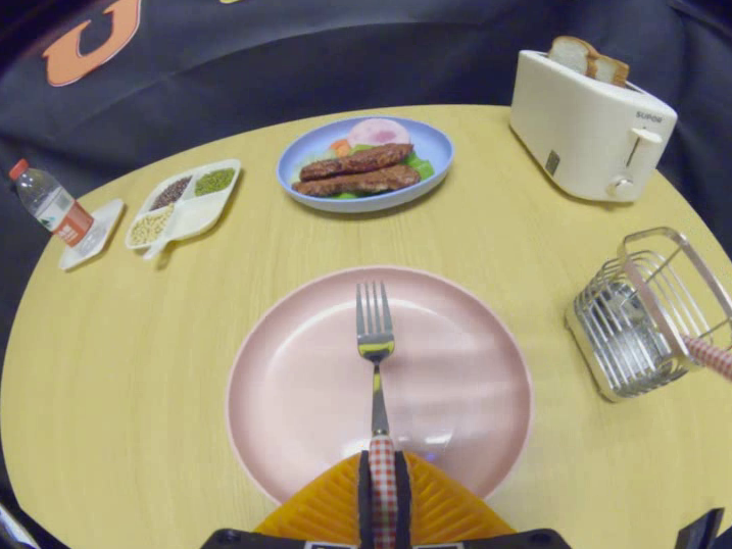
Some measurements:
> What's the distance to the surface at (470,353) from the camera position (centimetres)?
Maybe 21.3 cm.
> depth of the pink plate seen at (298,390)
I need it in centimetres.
Looks like 21.1 cm.
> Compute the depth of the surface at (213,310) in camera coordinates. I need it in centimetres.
Around 27.4 cm.
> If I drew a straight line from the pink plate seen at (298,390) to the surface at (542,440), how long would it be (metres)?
Close to 0.173 m.
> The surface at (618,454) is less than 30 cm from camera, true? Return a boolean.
True
